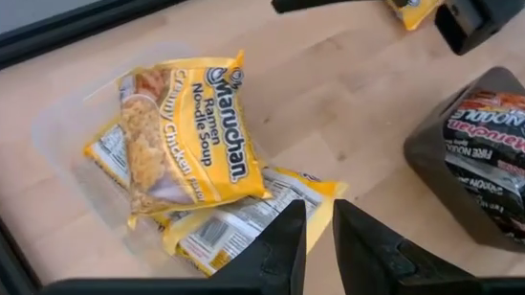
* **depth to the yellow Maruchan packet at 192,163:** 0.25 m
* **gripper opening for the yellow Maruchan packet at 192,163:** 0.10 m
